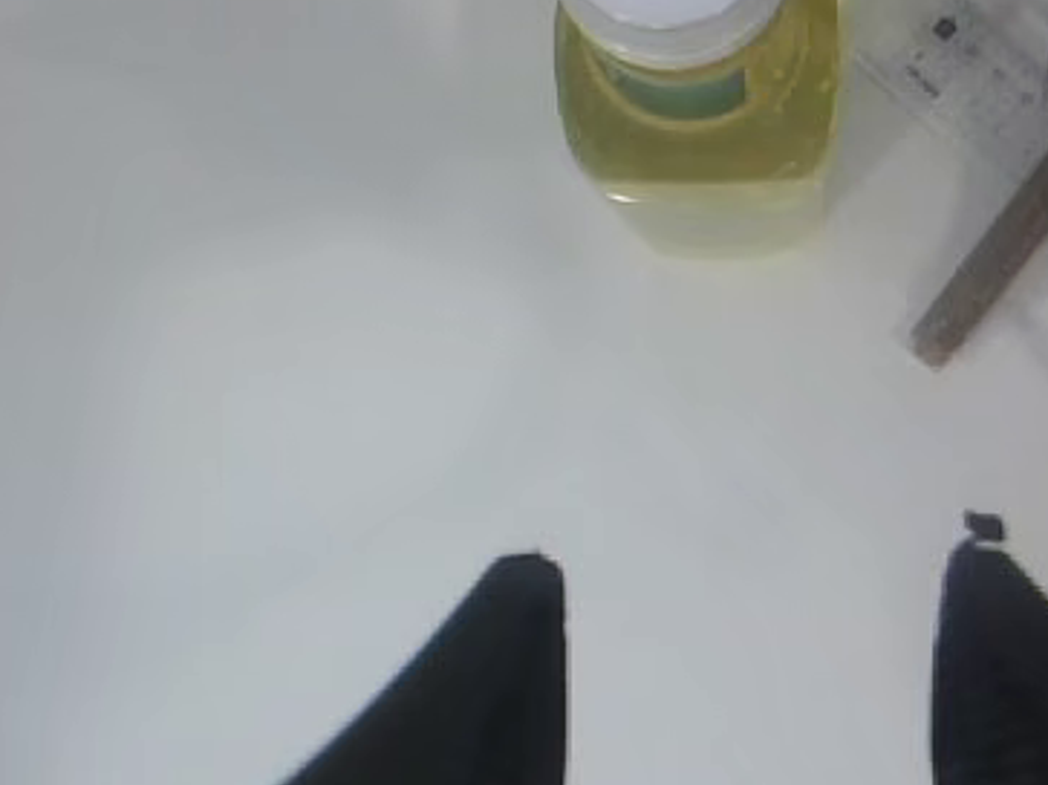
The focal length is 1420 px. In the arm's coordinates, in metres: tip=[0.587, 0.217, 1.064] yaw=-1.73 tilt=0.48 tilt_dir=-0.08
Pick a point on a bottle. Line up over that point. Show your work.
Bottle: at (700, 56)
Going straight down, the gripper lands at: (779, 499)
Error right in the image ≈ -0.012 m
Error up in the image ≈ 0.082 m
Image right, in the arm's axes = (cos(yaw), sin(yaw)) = (cos(-1.73), sin(-1.73)) = (-0.159, -0.987)
Image up, in the arm's axes = (-sin(yaw), cos(yaw)) = (0.987, -0.159)
Move = error right × image right + error up × image up = -0.012 × (-0.159, -0.987) + 0.082 × (0.987, -0.159) = (0.083, -0.001) m
Goal = tip + move = (0.587, 0.217) + (0.083, -0.001) = (0.670, 0.216) m
Length of the move = √(0.083² + (-0.001)²) = 0.083 m
Lined up to begin with (within 0.02 m)? 0.083 ≥ 0.02, so no
